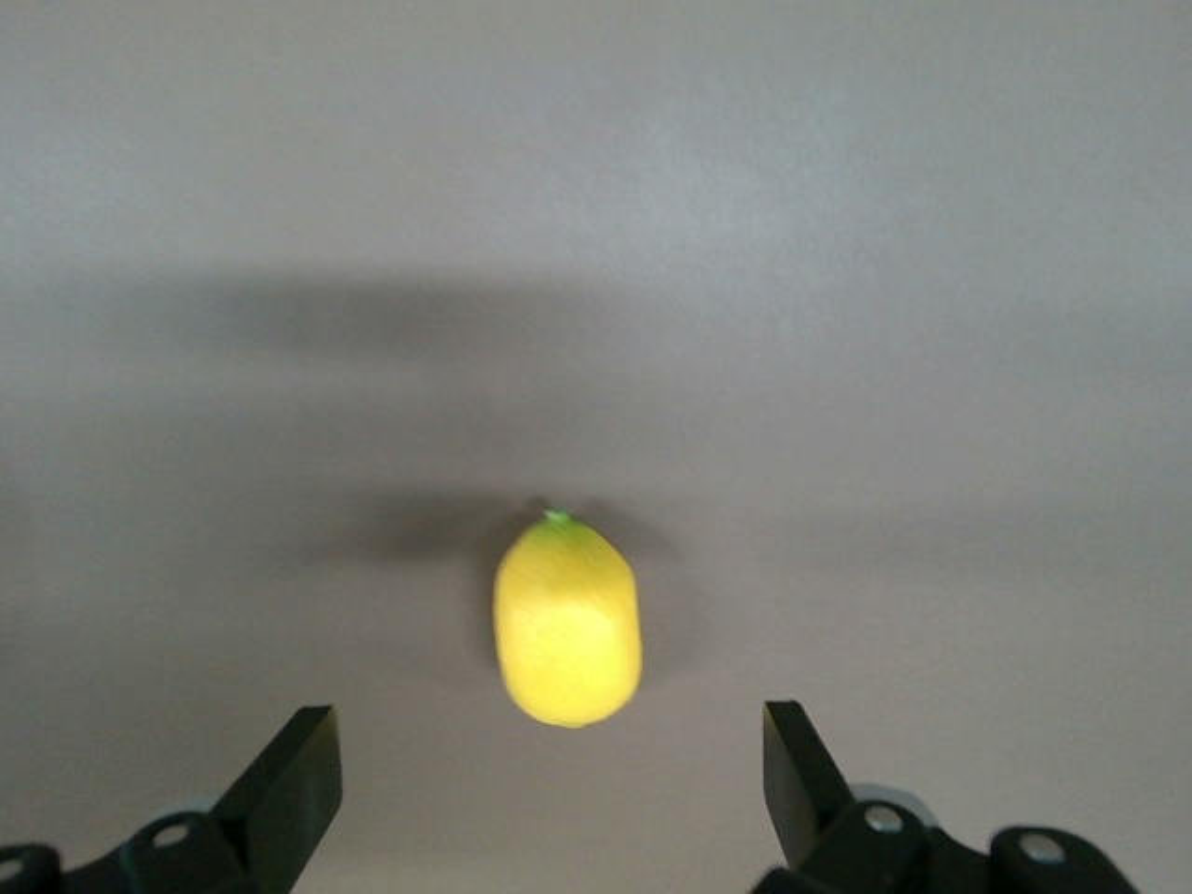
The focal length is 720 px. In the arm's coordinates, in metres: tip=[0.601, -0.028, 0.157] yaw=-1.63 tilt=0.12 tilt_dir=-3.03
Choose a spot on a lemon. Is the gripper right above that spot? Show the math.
Lemon: pixel (565, 623)
Going straight down, the gripper lands at: (563, 511)
Gap right in the image ≈ 0.001 m
Gap up in the image ≈ -0.029 m
Image right, in the arm's axes = (cos(yaw), sin(yaw)) = (cos(-1.63), sin(-1.63)) = (-0.059, -0.998)
Image up, in the arm's axes = (-sin(yaw), cos(yaw)) = (0.998, -0.059)
Move = gap right · image right + gap up · image up = 0.001 · (-0.059, -0.998) + (-0.029) · (0.998, -0.059) = (-0.029, 0.001) m
Goal = tip + move = (0.601, -0.028) + (-0.029, 0.001) = (0.572, -0.027) m
Length of the move = √((-0.029)² + 0.001²) = 0.029 m
Lined up (within 0.02 m)? 0.029 ≥ 0.02, so no
